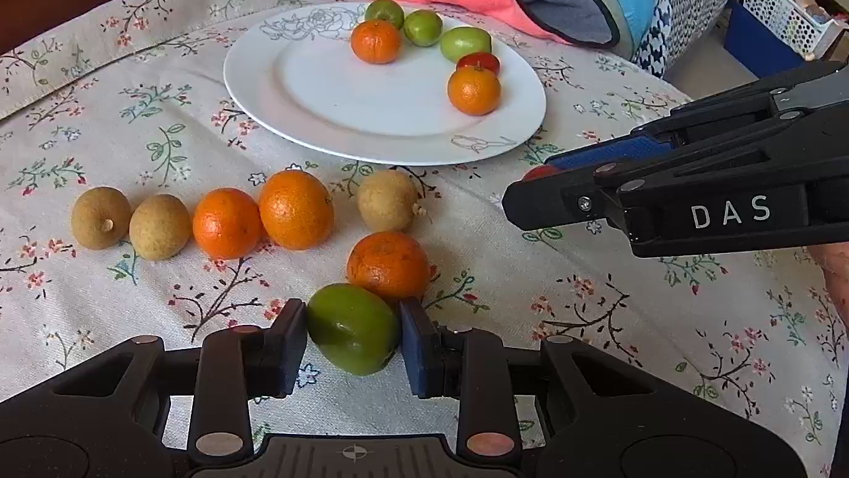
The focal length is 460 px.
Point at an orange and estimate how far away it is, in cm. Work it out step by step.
Pixel: (388, 265)
Opposite edges: (353, 248), (429, 281)
Size in the image = sqrt((429 - 353)^2 + (281 - 248)^2) = 83 px
Real size: about 3.1 cm
Distance = focal length * real size / size in the image = 460 * 3.1 / 83 = 17.2 cm
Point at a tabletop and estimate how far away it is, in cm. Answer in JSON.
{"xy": [46, 116], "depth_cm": 26.2}
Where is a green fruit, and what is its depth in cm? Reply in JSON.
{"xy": [352, 336], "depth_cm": 13.7}
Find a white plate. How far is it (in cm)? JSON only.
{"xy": [331, 104], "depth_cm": 26.6}
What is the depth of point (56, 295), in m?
0.17
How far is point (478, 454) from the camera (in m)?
0.06
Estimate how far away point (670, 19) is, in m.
0.41
